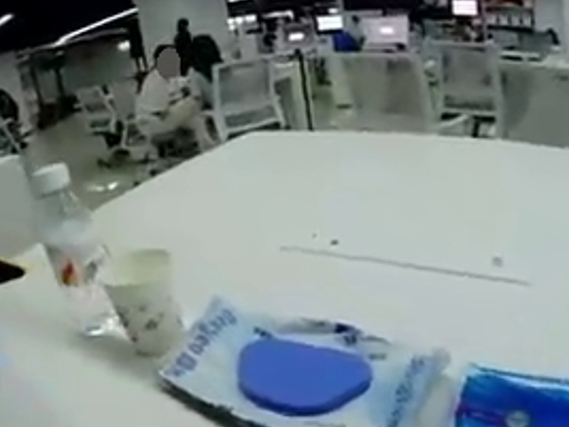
- The length of the cup at <153, 313> is what? [mm] A rough figure will do.
- About 101 mm.
- camera to the bottle at <77, 253> distance pls
[mm] A rough figure will do.
- Its depth is about 398 mm.
- Distance from the cup at <153, 313> to the bottle at <77, 253>? [mm] A rough figure will do.
- I get 100 mm.
